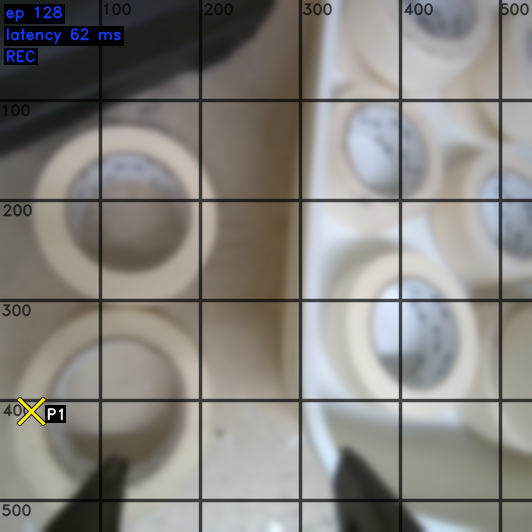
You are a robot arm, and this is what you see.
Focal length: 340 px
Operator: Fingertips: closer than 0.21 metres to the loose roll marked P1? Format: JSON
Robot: {"result": true}
